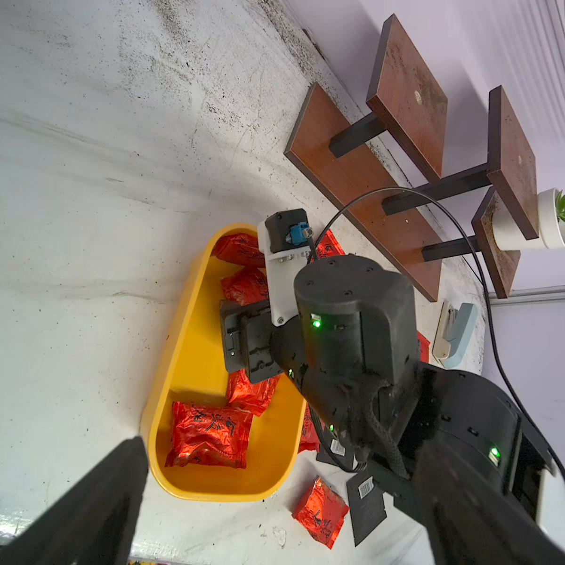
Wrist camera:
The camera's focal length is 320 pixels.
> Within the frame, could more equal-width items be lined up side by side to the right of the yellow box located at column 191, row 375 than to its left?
yes
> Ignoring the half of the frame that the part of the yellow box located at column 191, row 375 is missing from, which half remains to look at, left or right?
left
